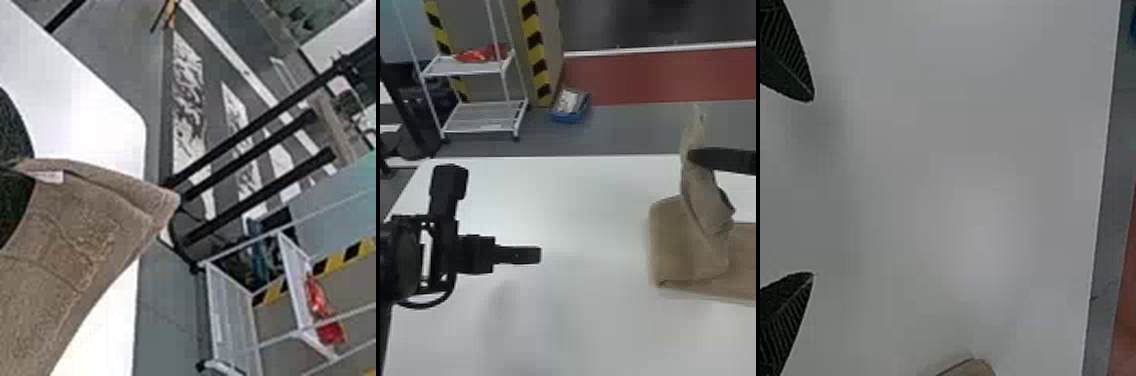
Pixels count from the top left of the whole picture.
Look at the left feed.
(1) Estimate how far from the lens point <266, 218> is. Give it in metres.
Solution: The depth at point <266, 218> is 2.95 m.
(2) Does point <340, 100> sit beyond the 7.1 m mark from the camera? Yes or no?
Solution: yes
(3) Judge whether point <153, 292> lies more than 0.9 m away from the camera. Yes or no?
Solution: yes
(4) Can you tell how far point <133, 294> is from the camera in metres?
Solution: Along the camera's viewing axis, point <133, 294> is 0.64 m out.
